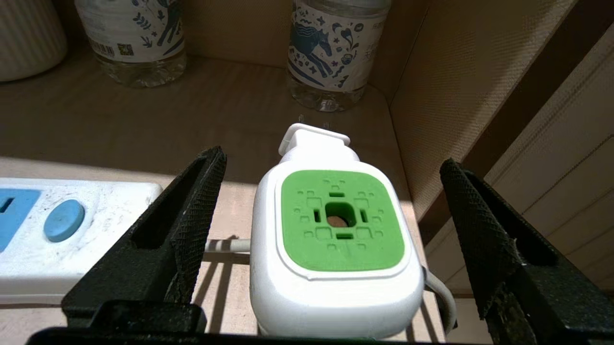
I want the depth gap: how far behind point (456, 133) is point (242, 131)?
2.5 inches.
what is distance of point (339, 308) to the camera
2.8 inches.
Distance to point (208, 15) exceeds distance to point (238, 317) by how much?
4.7 inches.
